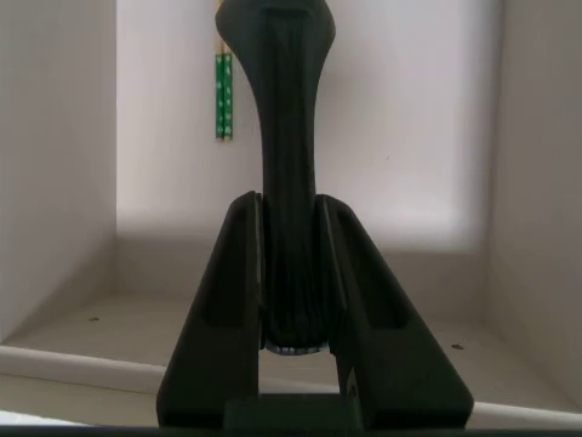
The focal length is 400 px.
i need the depth for the open drawer located at <44, 182>
Answer:
about 0.265 metres
i need the depth for the point at <114, 202>
Answer:
about 0.360 metres
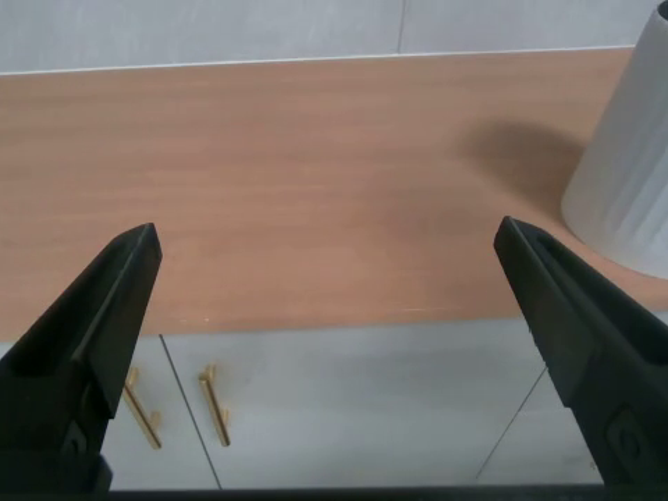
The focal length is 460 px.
i need the depth for the point at <457, 106>
Answer:
about 0.725 metres
i need the depth for the point at <21, 195>
Answer:
about 0.502 metres
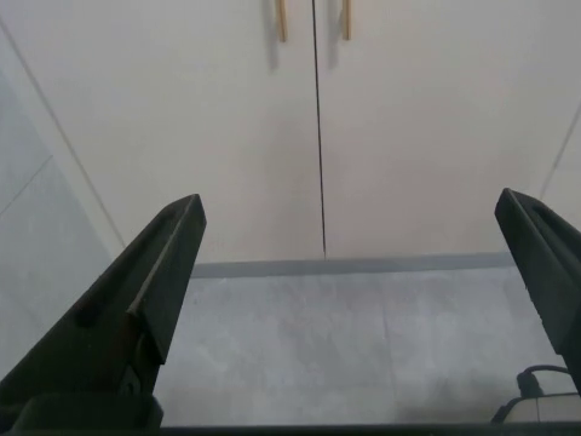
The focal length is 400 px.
i need the depth for the grey tiled floor located at <337, 327>
Answer:
about 0.865 metres
i need the depth for the point at <239, 184>
Answer:
about 0.724 metres
